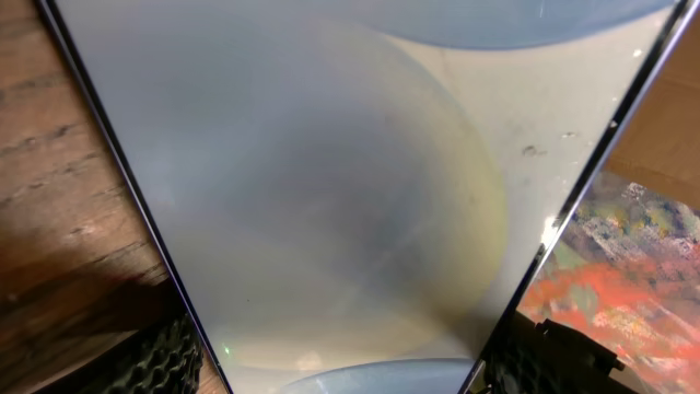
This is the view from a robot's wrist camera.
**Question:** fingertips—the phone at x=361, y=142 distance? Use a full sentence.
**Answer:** The gap from the gripper tips to the phone at x=361, y=142 is around 58 millimetres.

